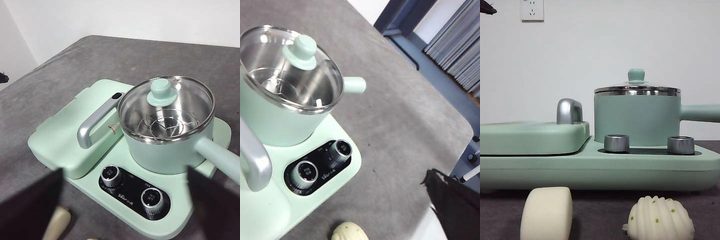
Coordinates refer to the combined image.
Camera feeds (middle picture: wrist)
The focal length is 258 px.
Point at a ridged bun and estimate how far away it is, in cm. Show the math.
Position in the image: (349, 238)
Endpoints: (331, 237), (367, 237)
Size in the image = 367 − 331 = 36 px
Real size ≈ 5.3 cm
Depth = focal length × real size / size in the image = 258 × 5.3 / 36 = 38.0 cm
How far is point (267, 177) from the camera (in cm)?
27.5
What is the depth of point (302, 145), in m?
0.39
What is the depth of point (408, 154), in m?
0.60
